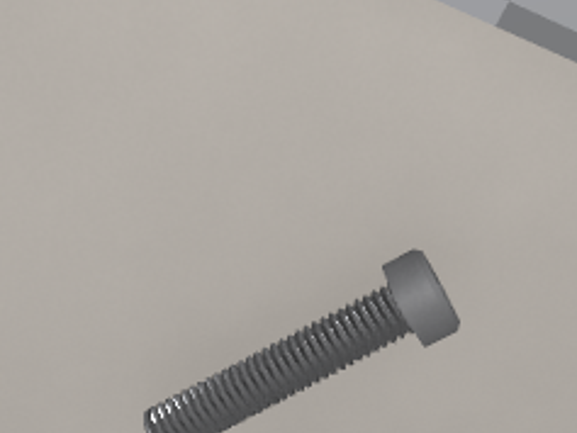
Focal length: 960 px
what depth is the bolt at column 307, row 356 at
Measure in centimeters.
15.8 centimeters
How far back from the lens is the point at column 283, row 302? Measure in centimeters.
16.6 centimeters
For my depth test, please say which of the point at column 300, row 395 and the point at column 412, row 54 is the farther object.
the point at column 300, row 395
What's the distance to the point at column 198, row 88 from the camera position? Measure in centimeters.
14.6 centimeters
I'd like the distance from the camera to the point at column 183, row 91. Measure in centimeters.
14.6 centimeters
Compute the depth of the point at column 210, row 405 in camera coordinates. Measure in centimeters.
16.2 centimeters
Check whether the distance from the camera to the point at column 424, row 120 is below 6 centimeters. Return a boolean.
false
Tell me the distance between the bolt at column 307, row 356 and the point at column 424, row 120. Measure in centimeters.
4.3 centimeters
